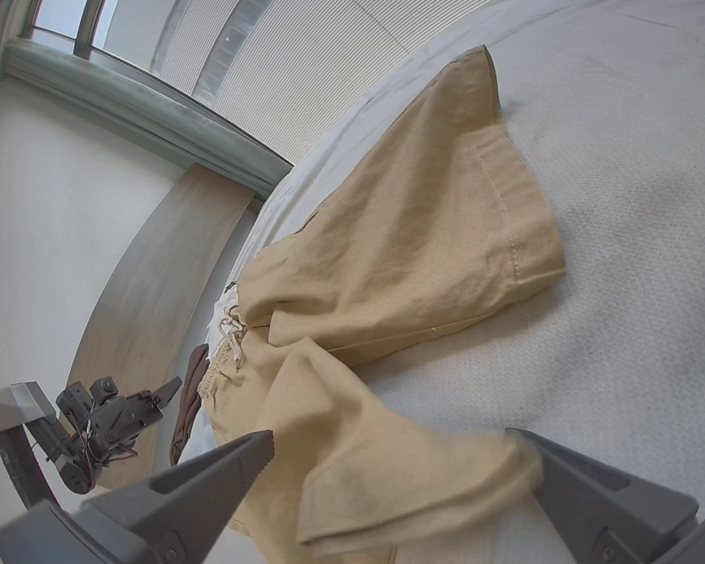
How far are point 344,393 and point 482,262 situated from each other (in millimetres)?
82

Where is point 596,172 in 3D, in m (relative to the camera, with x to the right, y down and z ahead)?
(0.108, -0.055, 0.076)

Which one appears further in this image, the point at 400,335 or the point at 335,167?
the point at 335,167

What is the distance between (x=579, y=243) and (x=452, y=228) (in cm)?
7.3

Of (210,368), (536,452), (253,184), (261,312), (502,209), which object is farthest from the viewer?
(253,184)

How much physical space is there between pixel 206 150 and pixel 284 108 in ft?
1.444

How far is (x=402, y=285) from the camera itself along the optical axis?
14.7cm

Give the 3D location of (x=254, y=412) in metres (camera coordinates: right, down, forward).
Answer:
(-0.121, 0.150, 0.262)

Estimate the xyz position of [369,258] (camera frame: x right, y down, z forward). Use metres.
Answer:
(0.011, -0.016, 0.165)

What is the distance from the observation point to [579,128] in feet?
0.301

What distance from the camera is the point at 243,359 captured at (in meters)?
0.354

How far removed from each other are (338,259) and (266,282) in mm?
96

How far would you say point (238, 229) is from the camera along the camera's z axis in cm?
129.0

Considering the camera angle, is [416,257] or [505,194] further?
[416,257]

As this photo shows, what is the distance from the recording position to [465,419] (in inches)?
3.34

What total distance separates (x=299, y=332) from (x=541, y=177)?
175 mm

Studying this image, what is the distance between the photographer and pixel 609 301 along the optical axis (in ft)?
0.190

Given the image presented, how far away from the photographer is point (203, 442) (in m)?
0.352

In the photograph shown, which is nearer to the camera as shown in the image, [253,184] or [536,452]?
[536,452]

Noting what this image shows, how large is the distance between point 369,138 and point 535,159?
33.1 centimetres

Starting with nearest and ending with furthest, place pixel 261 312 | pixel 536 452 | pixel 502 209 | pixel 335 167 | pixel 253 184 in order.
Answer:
1. pixel 536 452
2. pixel 502 209
3. pixel 261 312
4. pixel 335 167
5. pixel 253 184

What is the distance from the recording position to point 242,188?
4.371ft

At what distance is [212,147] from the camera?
1.104 meters
